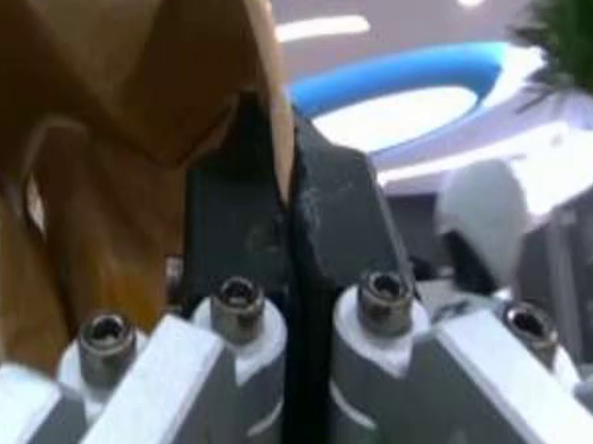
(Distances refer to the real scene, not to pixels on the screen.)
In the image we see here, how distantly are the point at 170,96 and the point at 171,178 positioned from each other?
0.059 feet

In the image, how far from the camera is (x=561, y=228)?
11.072ft

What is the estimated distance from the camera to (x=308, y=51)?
5466 millimetres

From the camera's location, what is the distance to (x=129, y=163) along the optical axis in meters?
0.164

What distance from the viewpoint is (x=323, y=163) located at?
12.0cm

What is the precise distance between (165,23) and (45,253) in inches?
2.31

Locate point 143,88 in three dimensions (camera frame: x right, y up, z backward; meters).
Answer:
(-0.037, 0.024, -0.151)

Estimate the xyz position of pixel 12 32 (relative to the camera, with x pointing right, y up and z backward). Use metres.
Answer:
(-0.068, 0.034, -0.145)

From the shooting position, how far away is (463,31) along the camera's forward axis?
553.4 centimetres

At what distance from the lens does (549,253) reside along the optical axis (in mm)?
3510

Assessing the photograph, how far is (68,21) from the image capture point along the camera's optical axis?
0.144m

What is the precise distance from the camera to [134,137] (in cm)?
15.8

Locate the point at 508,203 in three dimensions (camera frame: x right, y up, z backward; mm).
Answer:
(437, 34, -1424)

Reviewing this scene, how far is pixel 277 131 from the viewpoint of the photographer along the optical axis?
0.396ft
